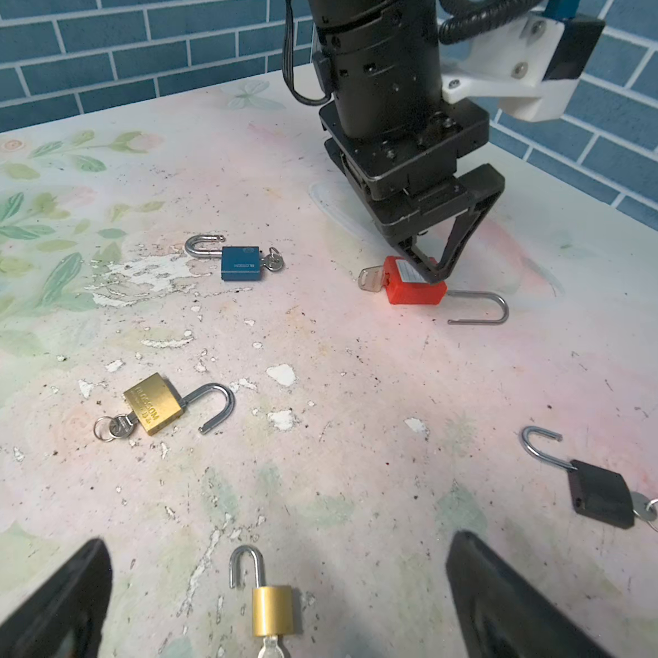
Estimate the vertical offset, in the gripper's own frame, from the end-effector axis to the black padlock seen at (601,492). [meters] down by 0.095
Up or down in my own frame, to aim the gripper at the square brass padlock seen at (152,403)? down
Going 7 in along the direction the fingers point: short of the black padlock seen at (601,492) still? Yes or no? no
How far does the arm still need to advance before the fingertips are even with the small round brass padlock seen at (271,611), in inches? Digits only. 2.0
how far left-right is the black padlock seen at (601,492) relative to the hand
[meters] right by 0.203
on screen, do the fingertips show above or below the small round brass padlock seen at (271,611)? above
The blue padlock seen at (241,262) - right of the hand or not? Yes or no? no
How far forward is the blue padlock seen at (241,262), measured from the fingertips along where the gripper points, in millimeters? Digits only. 268
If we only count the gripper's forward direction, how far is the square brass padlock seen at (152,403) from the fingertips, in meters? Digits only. 0.149
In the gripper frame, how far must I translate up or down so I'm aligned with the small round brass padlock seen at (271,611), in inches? down by 4.5
